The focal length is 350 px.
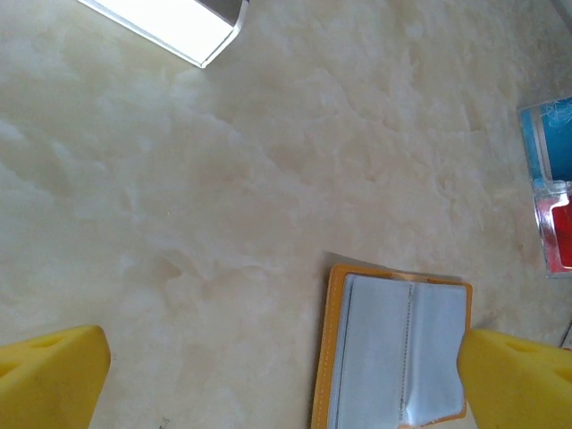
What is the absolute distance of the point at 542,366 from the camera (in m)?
0.069

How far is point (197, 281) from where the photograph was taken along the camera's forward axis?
0.538 feet

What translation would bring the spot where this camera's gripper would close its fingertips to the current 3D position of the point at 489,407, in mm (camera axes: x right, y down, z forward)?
(48, 10, -13)

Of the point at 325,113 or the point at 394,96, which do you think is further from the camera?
the point at 394,96

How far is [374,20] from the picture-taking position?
0.249 m

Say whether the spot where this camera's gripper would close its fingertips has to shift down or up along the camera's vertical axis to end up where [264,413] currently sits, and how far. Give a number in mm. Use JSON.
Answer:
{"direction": "down", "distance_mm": 66}

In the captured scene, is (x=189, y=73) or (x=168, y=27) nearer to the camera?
(x=168, y=27)

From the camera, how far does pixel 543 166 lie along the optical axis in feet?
1.238

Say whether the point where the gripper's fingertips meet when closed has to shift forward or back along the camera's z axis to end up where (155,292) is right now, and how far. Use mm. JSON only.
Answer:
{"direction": "forward", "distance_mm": 59}

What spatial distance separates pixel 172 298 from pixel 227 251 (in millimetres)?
34

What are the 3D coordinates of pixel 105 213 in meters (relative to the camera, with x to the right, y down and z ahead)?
(-0.071, -0.002, 0.143)

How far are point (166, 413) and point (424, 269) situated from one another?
0.201m

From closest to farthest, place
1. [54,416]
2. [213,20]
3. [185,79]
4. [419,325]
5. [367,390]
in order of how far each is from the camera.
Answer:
1. [54,416]
2. [213,20]
3. [185,79]
4. [367,390]
5. [419,325]

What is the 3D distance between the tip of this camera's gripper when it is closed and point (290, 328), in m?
0.102

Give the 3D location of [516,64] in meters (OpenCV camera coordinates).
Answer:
(0.260, -0.168, 0.383)

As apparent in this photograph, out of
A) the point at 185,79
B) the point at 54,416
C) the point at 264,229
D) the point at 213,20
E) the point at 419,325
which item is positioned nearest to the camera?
the point at 54,416

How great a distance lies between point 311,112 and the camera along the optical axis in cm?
21.0

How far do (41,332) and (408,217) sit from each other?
0.228 meters

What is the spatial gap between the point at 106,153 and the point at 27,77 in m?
0.038

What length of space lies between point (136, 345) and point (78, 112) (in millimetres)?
98

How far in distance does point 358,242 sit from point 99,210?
151 millimetres

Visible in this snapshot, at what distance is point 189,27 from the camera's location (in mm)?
143

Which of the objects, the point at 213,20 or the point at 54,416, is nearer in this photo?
the point at 54,416

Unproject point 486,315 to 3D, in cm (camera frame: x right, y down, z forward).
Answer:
(18.7, 8.9, 31.6)

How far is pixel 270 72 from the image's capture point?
0.194 meters

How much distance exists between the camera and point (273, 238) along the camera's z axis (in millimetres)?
189

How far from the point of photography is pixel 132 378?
0.145 m
